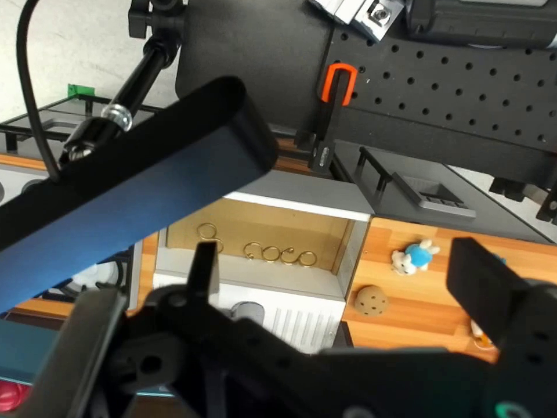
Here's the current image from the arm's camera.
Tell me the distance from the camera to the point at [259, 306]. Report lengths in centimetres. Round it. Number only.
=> 73
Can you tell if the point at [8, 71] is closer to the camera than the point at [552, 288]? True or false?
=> false
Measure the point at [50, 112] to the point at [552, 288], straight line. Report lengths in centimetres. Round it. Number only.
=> 96
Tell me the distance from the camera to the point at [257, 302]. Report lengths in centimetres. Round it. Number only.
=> 73
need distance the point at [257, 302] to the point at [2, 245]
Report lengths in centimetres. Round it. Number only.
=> 58
